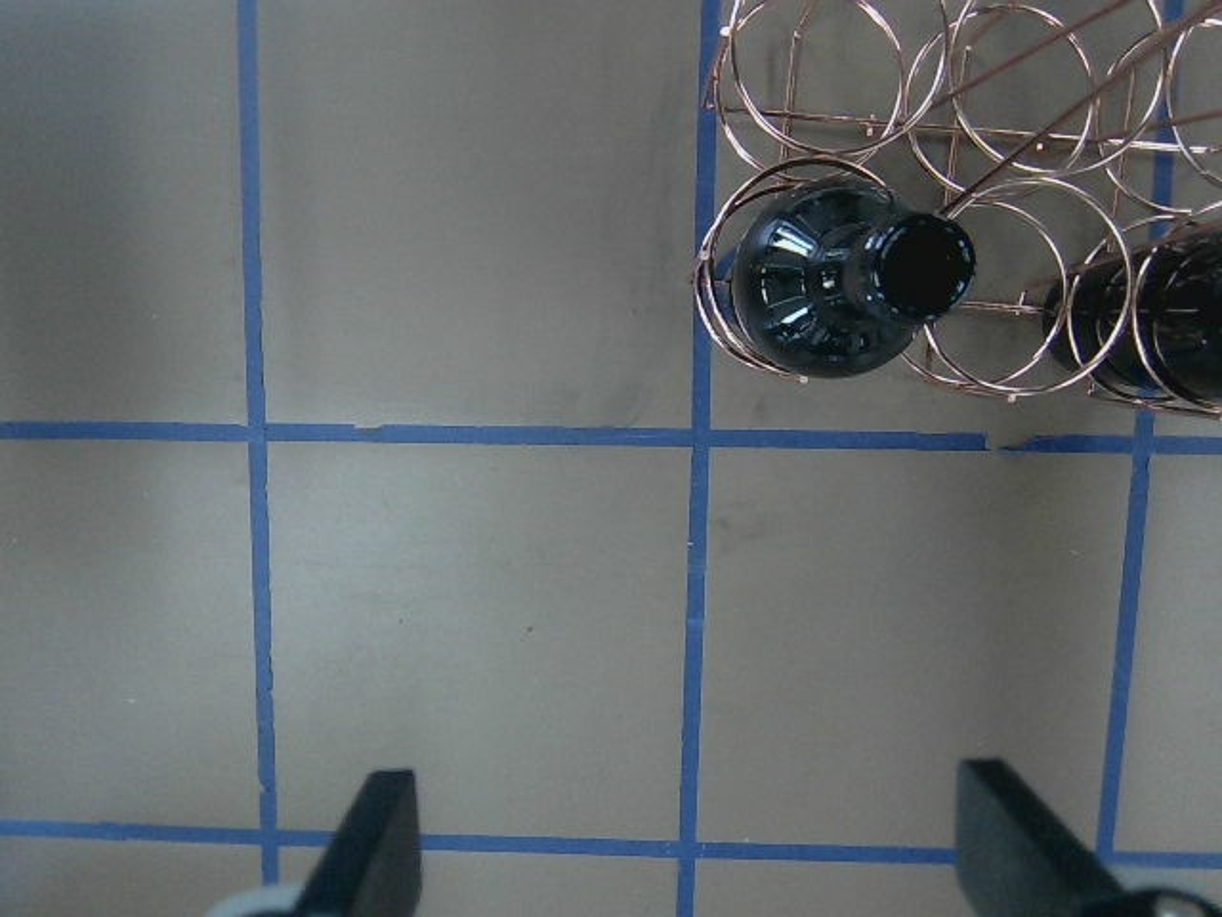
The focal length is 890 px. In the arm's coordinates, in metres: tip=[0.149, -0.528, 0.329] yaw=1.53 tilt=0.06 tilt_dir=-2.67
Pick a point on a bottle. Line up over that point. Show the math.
Bottle: at (833, 287)
Where the gripper would land: (657, 527)
Error right in the picture ≈ 0.056 m
Error up in the picture ≈ 0.103 m
Picture right, in the arm's axes = (cos(yaw), sin(yaw)) = (cos(1.53), sin(1.53)) = (0.041, 0.999)
Picture up, in the arm's axes = (-sin(yaw), cos(yaw)) = (-0.999, 0.041)
Move = error right · picture right + error up · picture up = 0.056 · (0.041, 0.999) + 0.103 · (-0.999, 0.041) = (-0.101, 0.060) m
Target = tip + move = (0.149, -0.528) + (-0.101, 0.060) = (0.048, -0.468) m
Length of the move = √((-0.101)² + 0.060²) = 0.117 m
Lined up before the move (within 0.02 m)? 0.117 ≥ 0.02, so no
